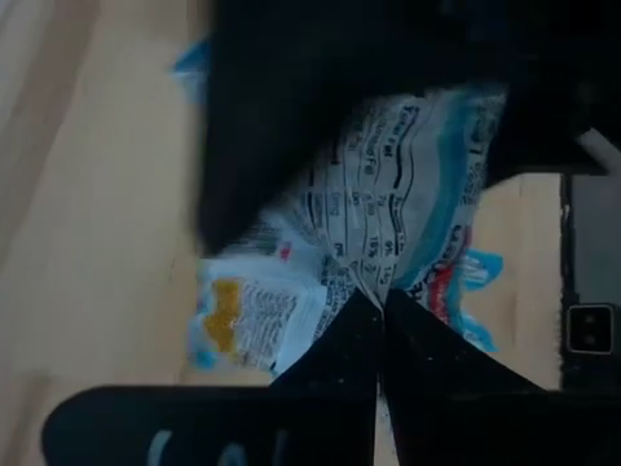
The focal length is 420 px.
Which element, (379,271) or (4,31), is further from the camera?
(4,31)

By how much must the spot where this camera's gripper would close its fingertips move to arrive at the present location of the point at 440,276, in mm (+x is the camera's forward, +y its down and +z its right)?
(2, -8, 16)

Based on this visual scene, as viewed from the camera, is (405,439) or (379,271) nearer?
(405,439)

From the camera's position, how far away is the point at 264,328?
133 mm

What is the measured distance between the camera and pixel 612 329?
13.36 inches

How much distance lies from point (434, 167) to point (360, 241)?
2.7cm

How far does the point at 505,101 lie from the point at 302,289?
0.079 meters

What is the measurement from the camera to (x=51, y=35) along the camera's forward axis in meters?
0.293

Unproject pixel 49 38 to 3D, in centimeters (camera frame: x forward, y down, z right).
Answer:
(29.3, -13.0, -17.3)

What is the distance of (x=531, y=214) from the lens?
0.400 metres

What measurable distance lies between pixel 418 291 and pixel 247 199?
0.164 ft

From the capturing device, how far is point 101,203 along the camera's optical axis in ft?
0.919

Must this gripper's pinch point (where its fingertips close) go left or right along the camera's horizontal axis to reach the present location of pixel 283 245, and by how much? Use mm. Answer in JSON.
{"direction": "left", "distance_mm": 27}

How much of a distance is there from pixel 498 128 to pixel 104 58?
0.285 m

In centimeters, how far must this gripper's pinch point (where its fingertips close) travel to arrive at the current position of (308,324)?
2.6

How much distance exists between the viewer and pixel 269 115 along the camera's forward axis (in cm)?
8.3

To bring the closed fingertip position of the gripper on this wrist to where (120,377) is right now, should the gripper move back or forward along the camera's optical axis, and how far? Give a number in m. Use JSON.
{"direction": "forward", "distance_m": 0.153}

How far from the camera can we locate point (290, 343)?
0.128 meters

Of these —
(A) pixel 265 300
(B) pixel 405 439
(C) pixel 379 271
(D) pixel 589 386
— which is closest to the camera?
(B) pixel 405 439

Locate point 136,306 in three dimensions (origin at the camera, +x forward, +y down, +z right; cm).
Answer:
(27.3, 4.6, -10.9)

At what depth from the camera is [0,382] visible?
0.799 feet

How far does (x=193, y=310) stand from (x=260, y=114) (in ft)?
0.735

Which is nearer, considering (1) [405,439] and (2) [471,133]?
(1) [405,439]

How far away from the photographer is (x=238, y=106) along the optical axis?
8.2cm

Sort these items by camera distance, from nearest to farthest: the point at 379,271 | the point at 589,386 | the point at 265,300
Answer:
1. the point at 379,271
2. the point at 265,300
3. the point at 589,386

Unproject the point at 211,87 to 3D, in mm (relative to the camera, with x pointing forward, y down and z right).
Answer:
(82, -28, -19)

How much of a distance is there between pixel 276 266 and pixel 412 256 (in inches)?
1.70
